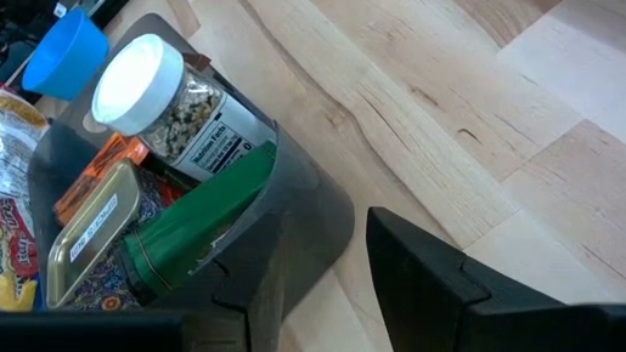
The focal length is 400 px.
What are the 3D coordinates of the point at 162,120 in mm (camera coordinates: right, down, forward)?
(-64, -23, 164)

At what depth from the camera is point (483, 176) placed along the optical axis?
181mm

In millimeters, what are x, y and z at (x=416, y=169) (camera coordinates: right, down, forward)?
(51, -3, 199)

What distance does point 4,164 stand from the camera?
0.244m

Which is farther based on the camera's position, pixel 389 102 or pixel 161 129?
pixel 389 102

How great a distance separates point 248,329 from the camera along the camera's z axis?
2.42 inches

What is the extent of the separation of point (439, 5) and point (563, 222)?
142 millimetres

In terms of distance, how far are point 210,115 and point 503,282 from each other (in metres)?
0.139

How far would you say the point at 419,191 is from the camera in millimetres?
194

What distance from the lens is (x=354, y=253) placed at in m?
0.199

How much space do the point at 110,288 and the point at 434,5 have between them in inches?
8.94

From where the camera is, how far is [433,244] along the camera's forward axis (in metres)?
0.082

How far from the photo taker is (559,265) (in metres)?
0.153

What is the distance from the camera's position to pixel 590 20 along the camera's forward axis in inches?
7.15

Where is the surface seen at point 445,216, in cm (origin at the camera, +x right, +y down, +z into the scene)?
(6.0, 1.8, 18.3)

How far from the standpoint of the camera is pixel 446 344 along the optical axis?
0.064m

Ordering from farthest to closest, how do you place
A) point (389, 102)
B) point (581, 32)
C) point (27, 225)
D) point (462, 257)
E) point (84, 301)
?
point (27, 225), point (389, 102), point (581, 32), point (84, 301), point (462, 257)

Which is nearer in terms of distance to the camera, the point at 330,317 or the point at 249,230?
the point at 249,230

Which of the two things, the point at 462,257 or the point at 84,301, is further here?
the point at 84,301

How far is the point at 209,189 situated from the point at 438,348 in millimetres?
116

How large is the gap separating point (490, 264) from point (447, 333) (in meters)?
0.114

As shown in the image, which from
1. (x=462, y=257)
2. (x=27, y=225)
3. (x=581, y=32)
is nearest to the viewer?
(x=462, y=257)

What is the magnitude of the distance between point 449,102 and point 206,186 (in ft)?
0.421
